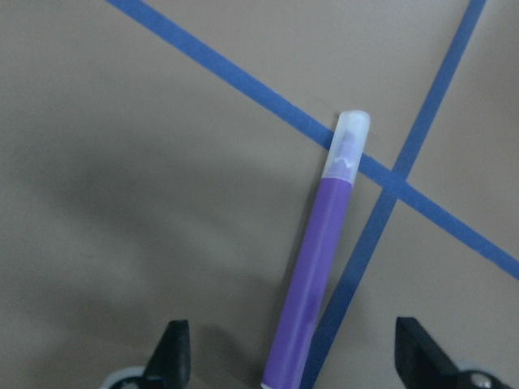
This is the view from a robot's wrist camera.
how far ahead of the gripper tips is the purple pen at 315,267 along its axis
1.4 cm

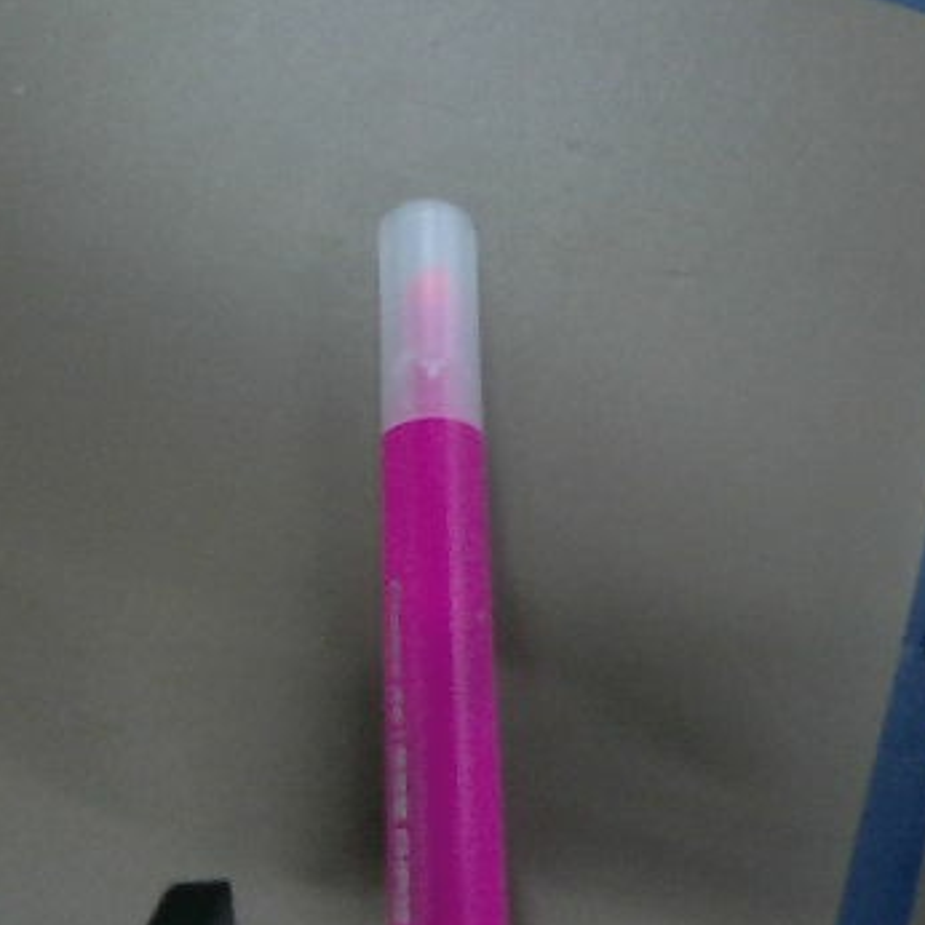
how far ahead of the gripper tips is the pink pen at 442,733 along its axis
1.2 cm

